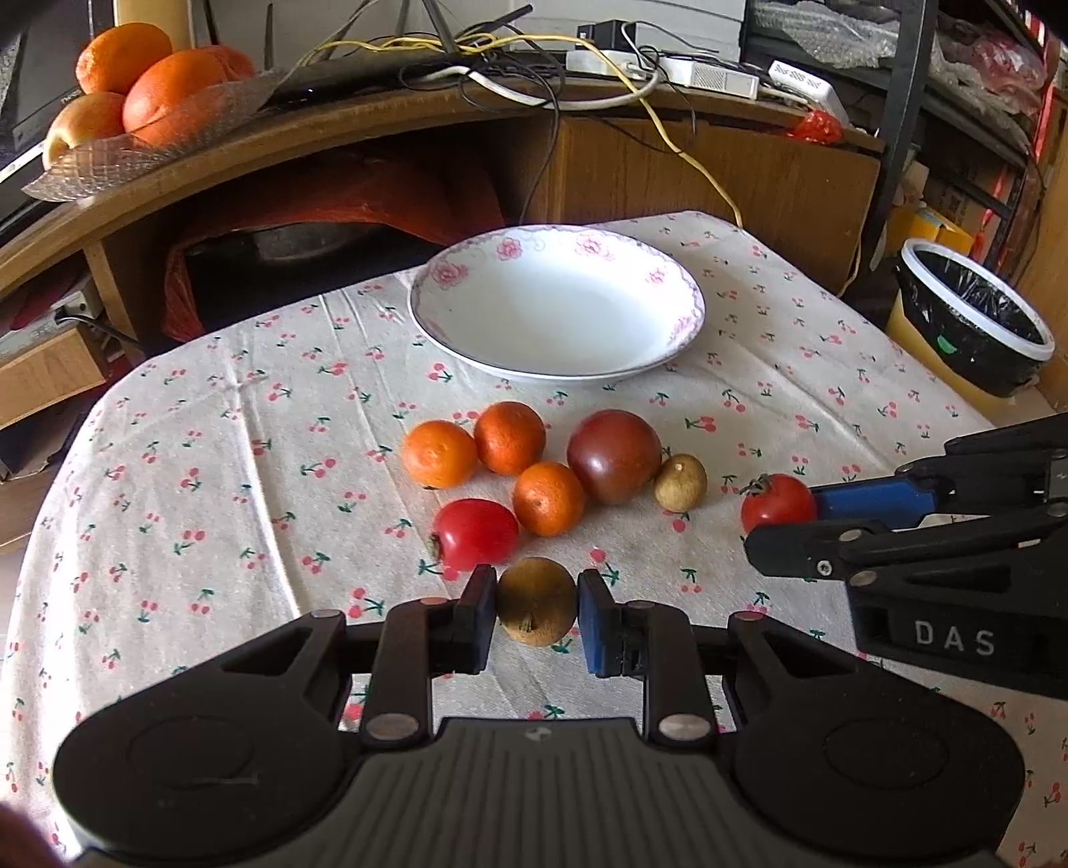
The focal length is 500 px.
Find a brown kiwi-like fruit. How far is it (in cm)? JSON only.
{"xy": [536, 609], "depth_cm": 14.1}
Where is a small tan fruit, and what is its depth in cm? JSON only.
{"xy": [681, 483], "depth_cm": 21.4}
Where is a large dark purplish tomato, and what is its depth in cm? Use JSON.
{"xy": [615, 456], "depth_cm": 20.9}
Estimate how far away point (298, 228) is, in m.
0.386
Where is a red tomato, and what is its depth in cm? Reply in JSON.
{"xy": [476, 535], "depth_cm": 19.0}
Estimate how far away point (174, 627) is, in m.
0.170
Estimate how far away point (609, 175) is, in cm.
39.4
